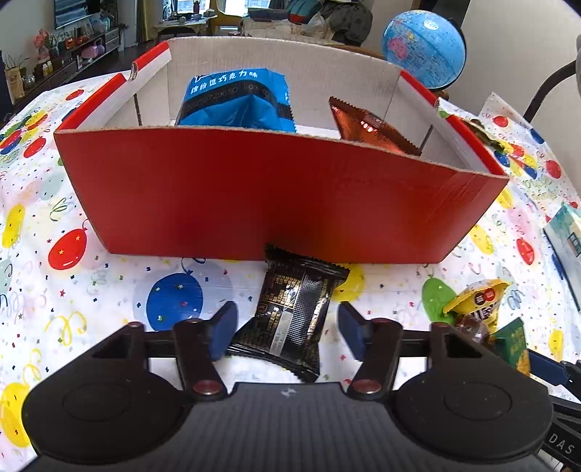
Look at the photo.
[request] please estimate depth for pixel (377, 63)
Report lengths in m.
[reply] ~0.258m
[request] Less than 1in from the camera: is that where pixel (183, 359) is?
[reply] nope
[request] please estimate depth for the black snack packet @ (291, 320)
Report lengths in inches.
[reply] ~5.8in
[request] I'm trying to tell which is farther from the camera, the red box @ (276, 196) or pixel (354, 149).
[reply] the red box @ (276, 196)
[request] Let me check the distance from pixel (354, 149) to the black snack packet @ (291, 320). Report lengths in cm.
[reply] ~9.6cm
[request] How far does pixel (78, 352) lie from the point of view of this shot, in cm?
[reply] ~12.8cm
